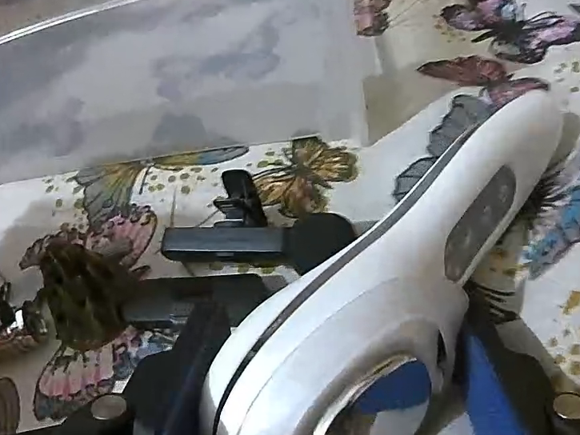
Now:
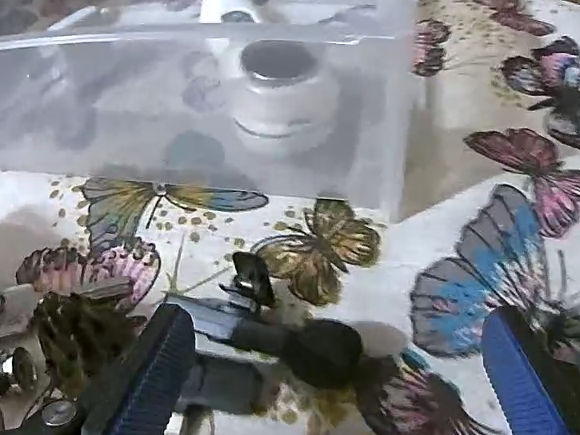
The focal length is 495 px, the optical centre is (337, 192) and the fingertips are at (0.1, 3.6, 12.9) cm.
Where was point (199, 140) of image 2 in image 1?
[178, 120]
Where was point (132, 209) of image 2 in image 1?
[124, 182]
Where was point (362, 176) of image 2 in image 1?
[331, 115]
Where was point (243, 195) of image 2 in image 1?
[225, 150]
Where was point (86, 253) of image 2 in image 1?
[85, 230]
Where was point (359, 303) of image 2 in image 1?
[346, 210]
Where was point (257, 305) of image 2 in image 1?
[250, 216]
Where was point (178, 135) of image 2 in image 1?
[158, 122]
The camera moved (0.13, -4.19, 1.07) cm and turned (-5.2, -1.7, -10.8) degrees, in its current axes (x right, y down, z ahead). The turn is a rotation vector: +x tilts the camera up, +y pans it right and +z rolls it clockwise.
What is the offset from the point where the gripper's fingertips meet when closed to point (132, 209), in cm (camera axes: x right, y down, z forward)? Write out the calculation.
Match in image 1: (124, 182)
Lens distortion: noticeable, but triangulation still works here
With the camera's turn undone = (124, 182) rotated by (5.2, 1.7, 10.8) degrees = (149, 99)
Parallax in y = 99 - 209 = -110 px
Pixels from centre = 99 - 192 = -93 px
Depth = (focal length · move down - pixels from centre · move ahead) / parallax = (495 · (-4.19) - (-93) · 1.07) / (-110) = (-2074.05 - (-99.51)) / (-110) = -1974.54 / (-110) = 18.0 cm
Right of the camera ≈ -7.9 cm
Down from the camera ≈ 0.7 cm
From the fingertips = (right, down, depth) - fingertips = (-7.9, 0.7, 18.0) - (0.1, 3.6, 12.9) = (-8.0, -2.9, 5.1) cm
Between the fingers? no
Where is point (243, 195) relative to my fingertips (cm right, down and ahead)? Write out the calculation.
Match in image 1: (225, 150)
Lens distortion: small
With the camera's turn undone = (225, 150) rotated by (5.2, 1.7, 10.8) degrees = (253, 86)
Parallax in y = 86 - 195 = -109 px
Pixels from centre = 86 - 192 = -106 px
Depth = (focal length · move down - pixels from centre · move ahead) / parallax = (495 · (-4.19) - (-106) · 1.07) / (-109) = (-2074.05 - (-113.42)) / (-109) = -1960.63 / (-109) = 18.0 cm
Right of the camera = (x - centre x) · depth / focal length = (243 - 337) · 18.0 / 495 = -3.4 cm
Down from the camera = (y - centre y) · depth / focal length = (195 - 192) · 18.0 / 495 = 0.1 cm
From the fingertips = (right, down, depth) - fingertips = (-3.4, 0.1, 18.0) - (0.1, 3.6, 12.9) = (-3.5, -3.5, 5.1) cm
Between the fingers? no
